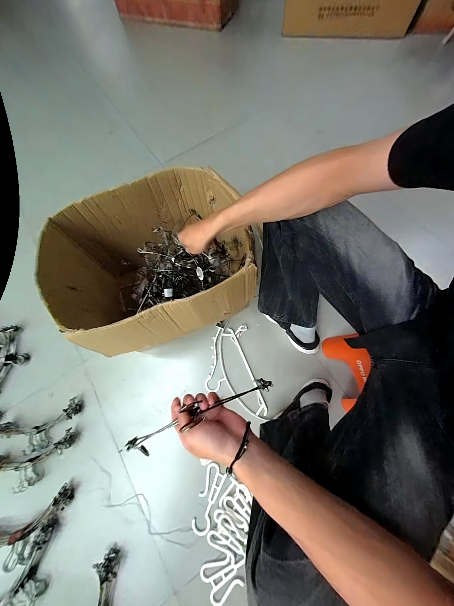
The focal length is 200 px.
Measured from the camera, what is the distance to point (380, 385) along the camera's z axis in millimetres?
378

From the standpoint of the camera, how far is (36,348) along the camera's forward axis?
83.5 centimetres

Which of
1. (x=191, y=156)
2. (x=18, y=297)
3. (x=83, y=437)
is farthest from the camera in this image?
(x=191, y=156)

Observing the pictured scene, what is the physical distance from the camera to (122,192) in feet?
2.013

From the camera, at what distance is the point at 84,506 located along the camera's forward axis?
25.45 inches

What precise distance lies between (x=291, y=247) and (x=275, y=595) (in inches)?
20.90

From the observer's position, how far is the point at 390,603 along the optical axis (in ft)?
0.642

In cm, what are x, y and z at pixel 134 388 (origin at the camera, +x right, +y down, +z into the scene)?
(-35.4, 32.5, 75.9)

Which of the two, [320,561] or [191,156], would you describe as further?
[191,156]

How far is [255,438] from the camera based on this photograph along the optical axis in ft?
0.952

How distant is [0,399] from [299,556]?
1097mm

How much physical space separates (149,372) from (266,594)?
2.118ft

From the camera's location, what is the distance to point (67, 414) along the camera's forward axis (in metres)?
0.713

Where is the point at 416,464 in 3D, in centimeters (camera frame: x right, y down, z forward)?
(29.3, 24.9, 30.6)

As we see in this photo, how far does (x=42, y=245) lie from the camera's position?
1.824 ft

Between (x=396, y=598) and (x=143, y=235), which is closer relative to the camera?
(x=396, y=598)

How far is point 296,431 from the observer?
489mm

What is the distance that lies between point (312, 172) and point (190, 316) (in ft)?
1.336

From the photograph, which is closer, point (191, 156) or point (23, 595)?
point (23, 595)

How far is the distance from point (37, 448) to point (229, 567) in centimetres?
73.7

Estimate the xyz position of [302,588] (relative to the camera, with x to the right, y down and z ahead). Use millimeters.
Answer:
(89, 335, 234)

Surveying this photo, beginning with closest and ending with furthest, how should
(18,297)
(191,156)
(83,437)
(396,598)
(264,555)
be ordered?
(396,598), (264,555), (83,437), (18,297), (191,156)

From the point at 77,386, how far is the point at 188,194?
2.775 feet
